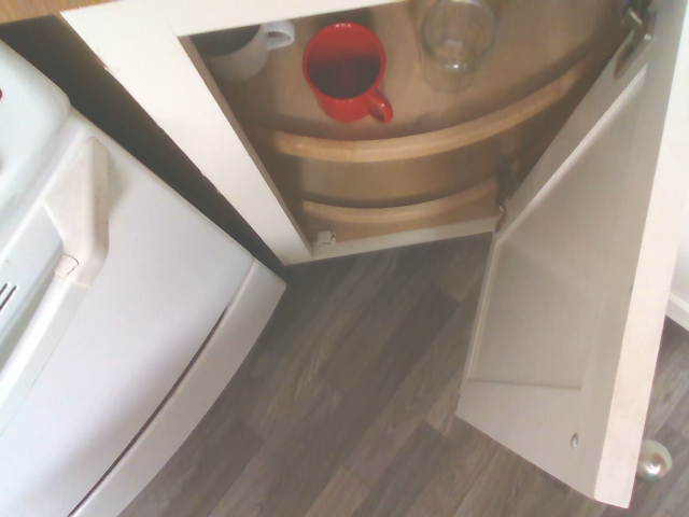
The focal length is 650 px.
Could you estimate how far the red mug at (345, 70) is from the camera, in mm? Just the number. 757
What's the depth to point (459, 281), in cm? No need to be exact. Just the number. 116
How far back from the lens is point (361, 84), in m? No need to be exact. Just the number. 0.76
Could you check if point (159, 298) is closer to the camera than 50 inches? Yes
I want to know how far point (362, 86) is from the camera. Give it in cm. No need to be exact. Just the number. 76
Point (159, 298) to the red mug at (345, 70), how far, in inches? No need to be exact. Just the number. 13
